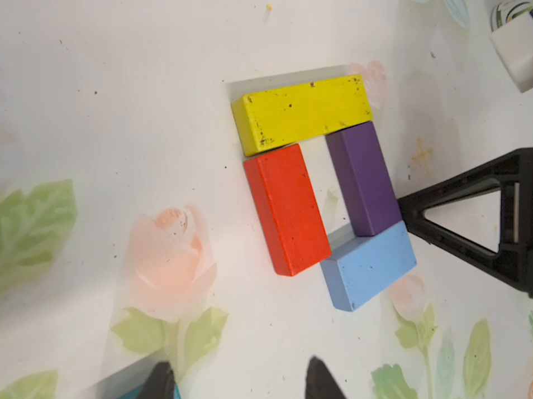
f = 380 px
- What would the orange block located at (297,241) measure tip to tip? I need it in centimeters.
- 6.0 centimeters.
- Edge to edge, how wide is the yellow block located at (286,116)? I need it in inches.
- About 1.1 inches across.
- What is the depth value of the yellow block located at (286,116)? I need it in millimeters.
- Its depth is about 203 millimeters.
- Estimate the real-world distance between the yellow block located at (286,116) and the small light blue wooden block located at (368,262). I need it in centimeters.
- It comes to 9.2 centimeters.
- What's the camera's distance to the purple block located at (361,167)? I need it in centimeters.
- I'd estimate 22.3 centimeters.
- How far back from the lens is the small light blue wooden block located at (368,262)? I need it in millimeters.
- Roughly 215 millimeters from the viewpoint.
